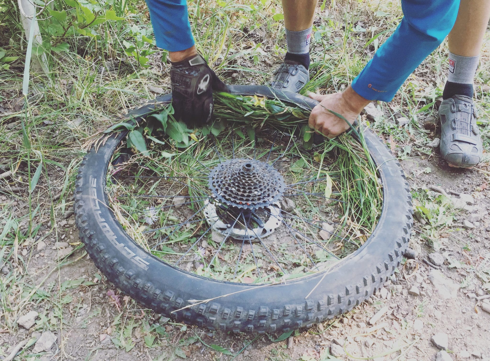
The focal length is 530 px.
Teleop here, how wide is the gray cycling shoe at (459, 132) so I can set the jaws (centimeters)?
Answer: 9.4 centimeters
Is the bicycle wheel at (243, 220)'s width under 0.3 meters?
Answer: No
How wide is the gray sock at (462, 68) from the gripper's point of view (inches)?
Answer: 3.8 inches
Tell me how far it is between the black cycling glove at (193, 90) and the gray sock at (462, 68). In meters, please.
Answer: 0.667 meters
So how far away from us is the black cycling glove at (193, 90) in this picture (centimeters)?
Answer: 115.7 centimeters
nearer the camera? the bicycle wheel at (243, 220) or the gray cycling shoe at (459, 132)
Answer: The bicycle wheel
